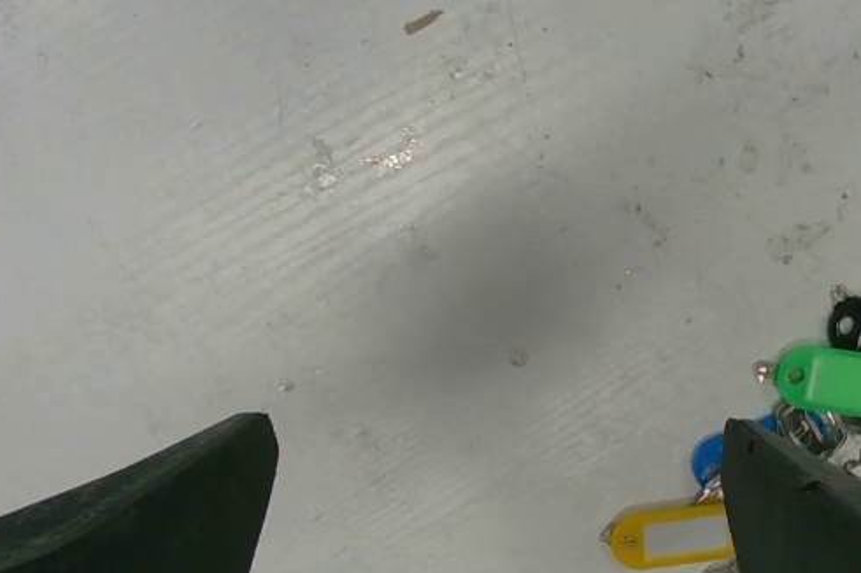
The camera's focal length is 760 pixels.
Question: Which direction, right or left, is a sideways-moving arm going if it passes over the yellow-tagged key at <663, 533> before the green key at <839, 381>?
Answer: right

Question: Suppose the image is a map with north at the bottom. Is the yellow-tagged key at <663, 533> north of the green key at <839, 381>?
Answer: yes

Question: If this photo were rotated 360 degrees, which side would the green key at <839, 381> be on, right or left?
Answer: right

Question: Suppose you trimmed away the left half of the picture. Would most of the yellow-tagged key at <663, 533> remain?
Answer: yes

